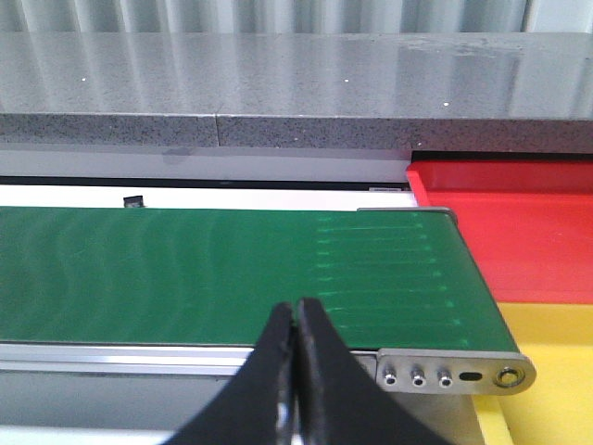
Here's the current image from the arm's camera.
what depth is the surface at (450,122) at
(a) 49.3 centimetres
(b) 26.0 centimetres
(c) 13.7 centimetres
(a)
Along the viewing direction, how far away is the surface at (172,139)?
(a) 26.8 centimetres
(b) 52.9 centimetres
(b)
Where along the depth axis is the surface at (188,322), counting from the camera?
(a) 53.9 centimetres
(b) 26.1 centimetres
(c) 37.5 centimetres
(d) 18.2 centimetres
(b)
